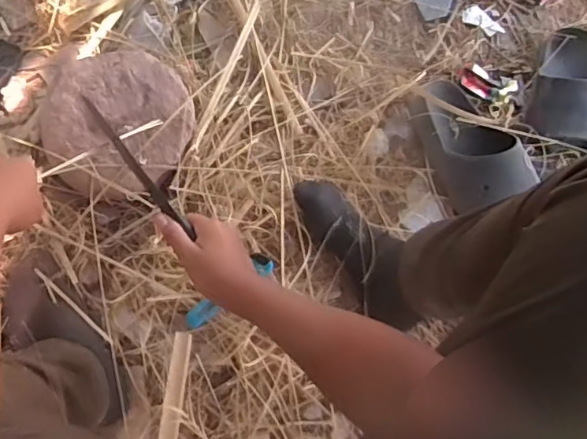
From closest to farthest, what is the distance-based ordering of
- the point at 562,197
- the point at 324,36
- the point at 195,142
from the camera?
the point at 562,197 < the point at 195,142 < the point at 324,36

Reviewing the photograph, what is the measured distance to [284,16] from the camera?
90.3cm

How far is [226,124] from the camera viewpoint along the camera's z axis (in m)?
0.81

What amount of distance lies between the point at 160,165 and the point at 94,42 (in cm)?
26.5

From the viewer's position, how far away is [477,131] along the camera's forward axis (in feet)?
2.75

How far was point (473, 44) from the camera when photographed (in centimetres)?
91.6

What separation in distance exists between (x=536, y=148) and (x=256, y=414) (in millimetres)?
549

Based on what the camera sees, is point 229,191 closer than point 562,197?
No

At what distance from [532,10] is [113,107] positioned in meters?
0.73

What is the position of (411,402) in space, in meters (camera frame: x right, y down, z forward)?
(0.084, 0.128, 0.422)

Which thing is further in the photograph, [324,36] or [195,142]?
[324,36]

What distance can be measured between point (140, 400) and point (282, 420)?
0.19 metres

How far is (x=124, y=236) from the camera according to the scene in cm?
78.5

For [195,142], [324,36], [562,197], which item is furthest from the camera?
[324,36]

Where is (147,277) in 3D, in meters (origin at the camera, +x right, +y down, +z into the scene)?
(-0.208, 0.077, 0.772)

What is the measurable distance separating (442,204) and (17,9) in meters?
0.76

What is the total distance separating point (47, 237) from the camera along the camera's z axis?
29.96 inches

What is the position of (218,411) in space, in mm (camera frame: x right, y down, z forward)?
(-101, 245, 748)

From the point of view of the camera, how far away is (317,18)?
0.92 metres

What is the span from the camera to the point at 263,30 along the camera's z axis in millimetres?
902

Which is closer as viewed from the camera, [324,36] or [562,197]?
[562,197]

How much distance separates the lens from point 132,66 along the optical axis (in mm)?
745

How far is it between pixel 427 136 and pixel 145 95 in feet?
1.39
